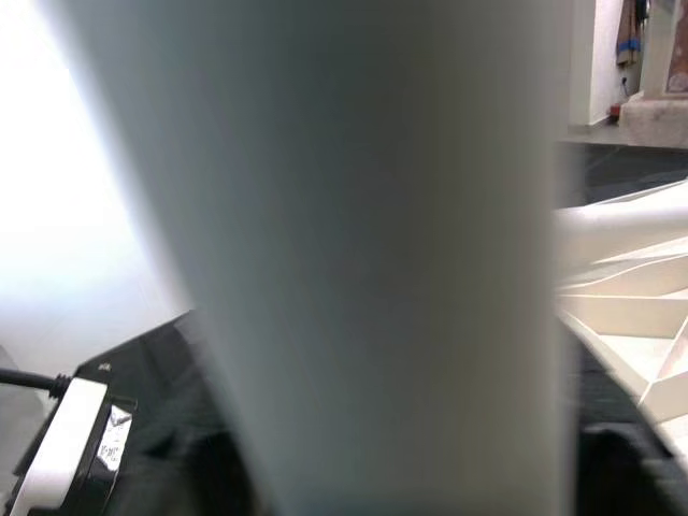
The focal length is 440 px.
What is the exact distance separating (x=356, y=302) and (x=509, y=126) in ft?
0.090

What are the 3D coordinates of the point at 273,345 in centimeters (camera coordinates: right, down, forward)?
(-1.0, 1.3, 6.1)

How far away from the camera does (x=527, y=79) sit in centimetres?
4.7

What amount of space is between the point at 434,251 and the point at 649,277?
0.430 m

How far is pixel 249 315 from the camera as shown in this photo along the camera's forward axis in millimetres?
60

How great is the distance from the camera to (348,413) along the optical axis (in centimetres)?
6.2

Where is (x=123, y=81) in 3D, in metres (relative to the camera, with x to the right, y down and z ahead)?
(-0.026, -0.020, 0.051)

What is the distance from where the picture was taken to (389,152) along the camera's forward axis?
1.95 inches

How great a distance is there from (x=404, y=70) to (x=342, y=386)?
4.1 cm

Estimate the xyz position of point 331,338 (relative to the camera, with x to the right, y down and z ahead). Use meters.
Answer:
(-0.002, 0.011, 0.058)

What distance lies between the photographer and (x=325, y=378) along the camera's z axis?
61mm

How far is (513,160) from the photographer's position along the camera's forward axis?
0.164ft

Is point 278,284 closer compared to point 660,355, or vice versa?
point 278,284

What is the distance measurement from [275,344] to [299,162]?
2.6cm

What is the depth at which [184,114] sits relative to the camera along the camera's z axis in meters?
0.052

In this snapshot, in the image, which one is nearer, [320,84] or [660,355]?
[320,84]

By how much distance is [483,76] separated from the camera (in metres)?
0.047

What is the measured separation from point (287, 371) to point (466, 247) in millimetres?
30

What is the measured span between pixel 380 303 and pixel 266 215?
18mm

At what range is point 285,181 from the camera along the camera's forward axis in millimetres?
51

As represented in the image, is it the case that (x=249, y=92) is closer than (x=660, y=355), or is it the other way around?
(x=249, y=92)
